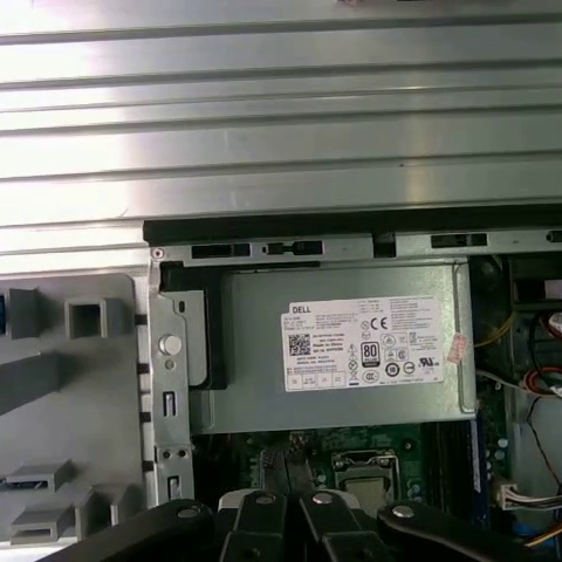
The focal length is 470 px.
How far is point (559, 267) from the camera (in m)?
0.228
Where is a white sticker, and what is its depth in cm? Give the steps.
Location: (358, 342)
Endpoints: (284, 347), (441, 338)
Span in pixels = √((441 - 284)² + (347 - 338)²) = 157 px
True span ≈ 7.7 cm
Depth = focal length × true span / span in pixels = 470 × 7.7 / 157 = 23.1 cm
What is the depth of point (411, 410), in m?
0.223
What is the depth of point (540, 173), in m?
0.385
